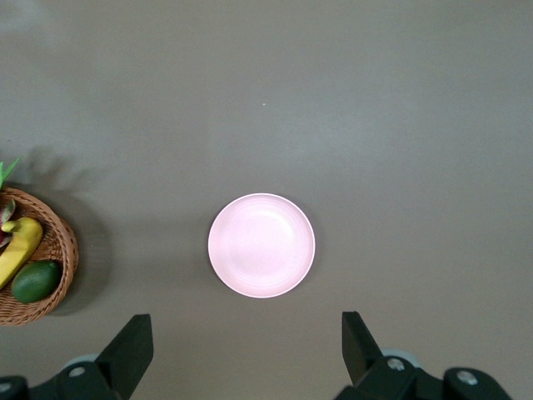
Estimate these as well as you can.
Determine whether the pale pink plate is narrower than 30 centimeters. (Y/N)
Answer: Y.
Estimate depth: the pale pink plate.
Answer: ~60.7 centimeters.
